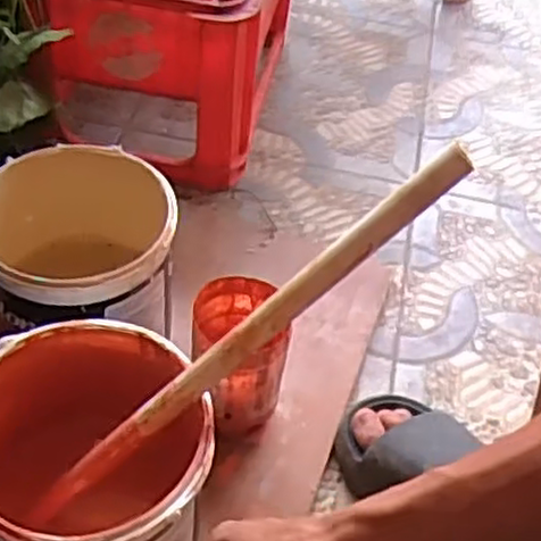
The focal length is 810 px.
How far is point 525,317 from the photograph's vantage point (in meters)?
0.943

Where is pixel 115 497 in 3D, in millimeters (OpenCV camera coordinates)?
(-114, 166, 603)

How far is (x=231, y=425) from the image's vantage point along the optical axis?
30.36 inches

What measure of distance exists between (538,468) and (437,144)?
0.788m

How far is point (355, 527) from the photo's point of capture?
0.441 m

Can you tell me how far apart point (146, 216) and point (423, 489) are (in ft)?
1.628

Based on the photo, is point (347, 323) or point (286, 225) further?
point (286, 225)

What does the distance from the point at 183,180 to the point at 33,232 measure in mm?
248

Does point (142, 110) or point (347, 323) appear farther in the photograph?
point (142, 110)

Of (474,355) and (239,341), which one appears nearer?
(239,341)

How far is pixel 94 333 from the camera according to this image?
64.3 centimetres

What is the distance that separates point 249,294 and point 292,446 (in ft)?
0.516

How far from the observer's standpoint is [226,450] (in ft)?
2.529

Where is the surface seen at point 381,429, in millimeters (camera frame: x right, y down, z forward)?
(103, 147, 770)

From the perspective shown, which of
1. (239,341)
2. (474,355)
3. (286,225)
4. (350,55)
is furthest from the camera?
(350,55)

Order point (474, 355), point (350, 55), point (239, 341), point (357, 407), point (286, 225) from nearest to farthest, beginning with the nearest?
1. point (239, 341)
2. point (357, 407)
3. point (474, 355)
4. point (286, 225)
5. point (350, 55)

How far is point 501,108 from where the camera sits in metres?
1.196

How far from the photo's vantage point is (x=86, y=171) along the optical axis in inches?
30.91

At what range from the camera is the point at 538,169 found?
1.119 meters

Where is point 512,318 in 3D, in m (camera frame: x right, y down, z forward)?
(0.276, 0.054, 0.941)

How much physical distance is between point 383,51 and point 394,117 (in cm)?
15.8

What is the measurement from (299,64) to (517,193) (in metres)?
0.377

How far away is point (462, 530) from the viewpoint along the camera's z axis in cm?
42.5
